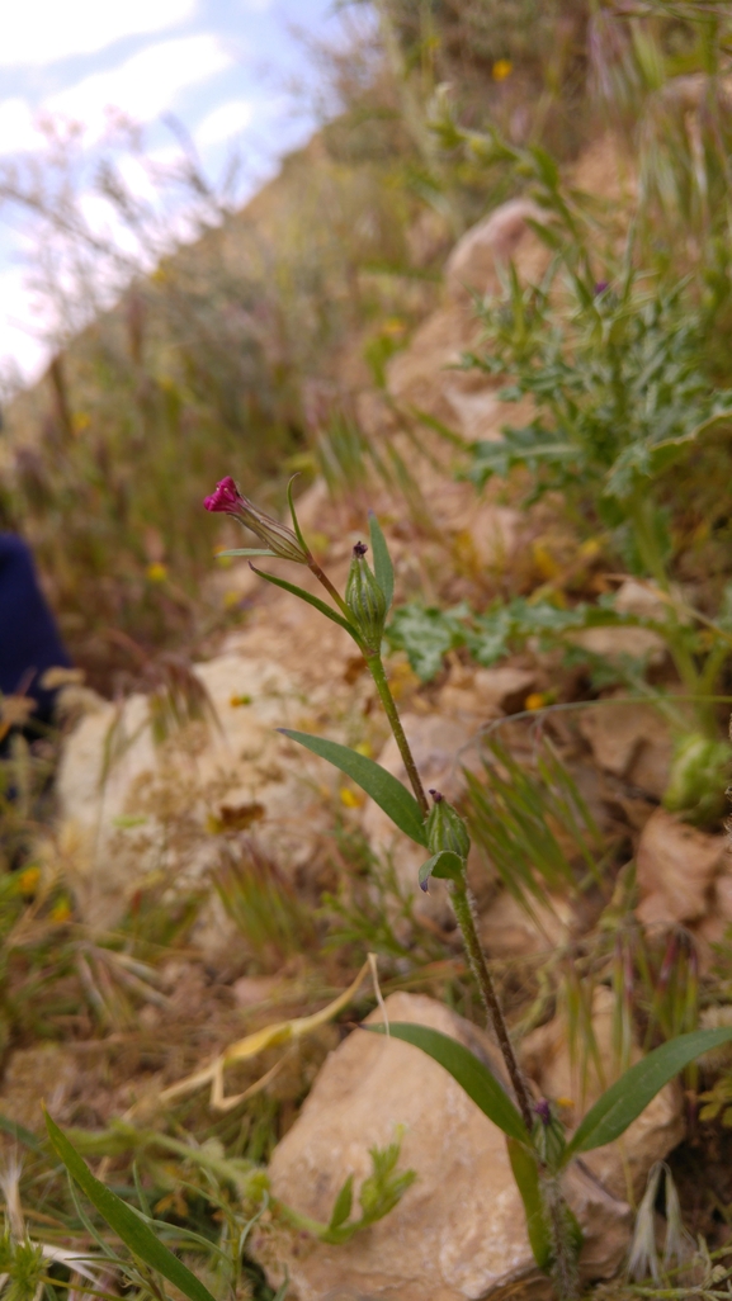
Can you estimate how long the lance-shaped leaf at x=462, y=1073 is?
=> Roughly 0.039 meters.
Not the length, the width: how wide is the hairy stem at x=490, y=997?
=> Roughly 0.003 meters.
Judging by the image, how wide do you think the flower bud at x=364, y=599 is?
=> Roughly 0.008 meters.
